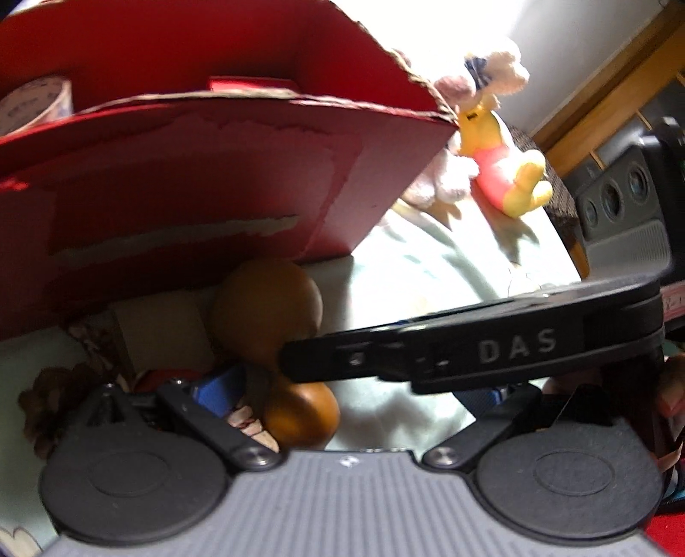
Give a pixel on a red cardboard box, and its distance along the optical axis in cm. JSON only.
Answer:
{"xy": [193, 180], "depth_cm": 9.8}

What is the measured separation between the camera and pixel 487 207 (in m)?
0.371

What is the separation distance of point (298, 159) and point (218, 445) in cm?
10.2

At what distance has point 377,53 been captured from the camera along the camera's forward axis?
0.162 metres

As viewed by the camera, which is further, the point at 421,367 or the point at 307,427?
the point at 307,427

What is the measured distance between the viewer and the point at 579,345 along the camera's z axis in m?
0.062

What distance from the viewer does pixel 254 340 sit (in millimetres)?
135

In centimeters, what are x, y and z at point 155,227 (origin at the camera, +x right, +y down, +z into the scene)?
(-7.9, -2.3, 10.8)

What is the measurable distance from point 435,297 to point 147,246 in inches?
8.38

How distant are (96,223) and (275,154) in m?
0.073

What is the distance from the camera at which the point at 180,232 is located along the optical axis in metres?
0.119

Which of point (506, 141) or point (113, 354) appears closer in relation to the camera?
point (113, 354)

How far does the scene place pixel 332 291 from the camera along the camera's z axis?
0.707ft

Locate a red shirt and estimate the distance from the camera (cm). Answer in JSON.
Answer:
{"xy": [499, 155], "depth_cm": 33.2}

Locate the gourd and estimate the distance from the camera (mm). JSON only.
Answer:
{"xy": [274, 309], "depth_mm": 138}

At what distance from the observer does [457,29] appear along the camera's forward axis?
620 millimetres

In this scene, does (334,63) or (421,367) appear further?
(334,63)

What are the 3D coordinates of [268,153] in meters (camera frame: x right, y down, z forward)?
(-0.030, -0.048, 0.105)

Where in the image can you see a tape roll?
(34, 103)

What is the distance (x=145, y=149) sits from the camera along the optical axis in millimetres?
75

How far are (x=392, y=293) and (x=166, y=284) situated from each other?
0.516 feet
